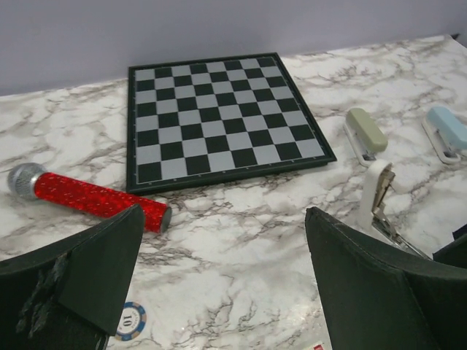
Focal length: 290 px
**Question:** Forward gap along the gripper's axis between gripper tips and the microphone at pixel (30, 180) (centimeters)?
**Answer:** 16.0 cm

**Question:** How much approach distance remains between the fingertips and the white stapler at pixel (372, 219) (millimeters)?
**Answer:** 107 mm

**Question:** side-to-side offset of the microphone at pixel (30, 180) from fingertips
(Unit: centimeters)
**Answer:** Left by 26.8 cm

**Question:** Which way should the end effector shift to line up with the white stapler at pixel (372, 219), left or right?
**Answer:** Right

